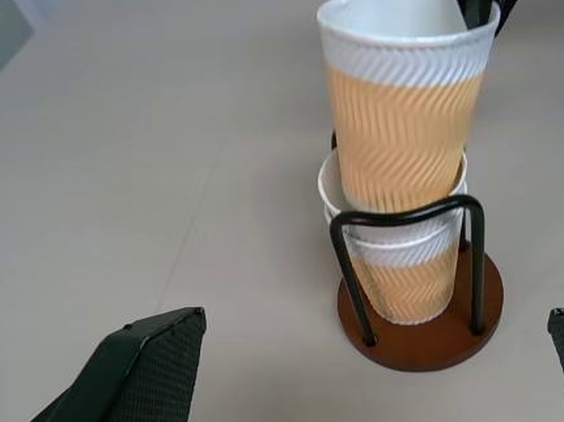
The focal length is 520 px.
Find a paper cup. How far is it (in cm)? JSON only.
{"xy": [406, 64], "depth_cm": 17.5}
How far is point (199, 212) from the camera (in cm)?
43.0
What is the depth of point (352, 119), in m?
0.20
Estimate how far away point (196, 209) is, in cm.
43.3
